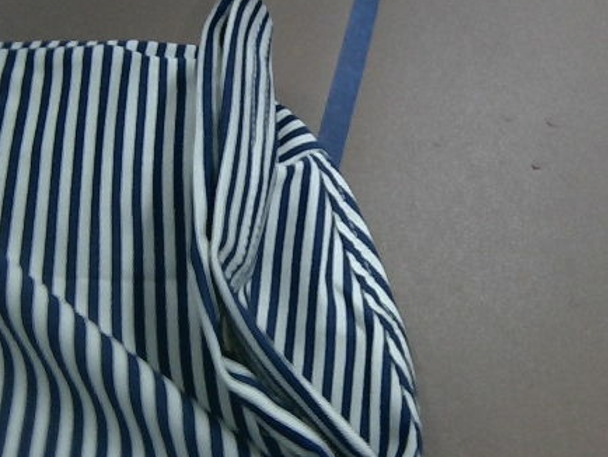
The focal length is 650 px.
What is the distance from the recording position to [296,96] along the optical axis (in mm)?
228

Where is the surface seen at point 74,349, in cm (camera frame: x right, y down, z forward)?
(-6.1, 3.2, 17.5)

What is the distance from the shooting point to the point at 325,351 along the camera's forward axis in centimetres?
19.0

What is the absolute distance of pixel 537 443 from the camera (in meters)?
0.194

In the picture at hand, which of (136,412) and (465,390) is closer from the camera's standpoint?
(136,412)

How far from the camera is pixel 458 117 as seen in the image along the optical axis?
0.235 metres

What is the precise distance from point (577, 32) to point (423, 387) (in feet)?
0.532

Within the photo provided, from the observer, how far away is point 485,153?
0.230 m

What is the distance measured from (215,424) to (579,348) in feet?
0.384

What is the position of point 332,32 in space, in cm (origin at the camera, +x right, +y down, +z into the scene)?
(1.1, -7.4, 24.1)

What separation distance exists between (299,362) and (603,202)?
126 millimetres

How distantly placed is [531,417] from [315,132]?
0.114m

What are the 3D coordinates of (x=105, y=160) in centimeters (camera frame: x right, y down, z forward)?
(-6.0, -2.1, 19.9)

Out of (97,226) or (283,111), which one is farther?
(283,111)

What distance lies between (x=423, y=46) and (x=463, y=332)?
110 mm

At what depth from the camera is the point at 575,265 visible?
0.218m

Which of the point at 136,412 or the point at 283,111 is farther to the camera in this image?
the point at 283,111

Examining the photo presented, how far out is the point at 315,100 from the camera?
22.8cm

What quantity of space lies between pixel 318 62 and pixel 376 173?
48 mm

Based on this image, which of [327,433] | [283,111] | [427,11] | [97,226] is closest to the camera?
[327,433]

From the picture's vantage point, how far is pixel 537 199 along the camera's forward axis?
8.90 inches

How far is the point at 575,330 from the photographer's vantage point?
209 millimetres

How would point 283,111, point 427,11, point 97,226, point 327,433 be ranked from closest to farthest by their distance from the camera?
point 327,433
point 97,226
point 283,111
point 427,11
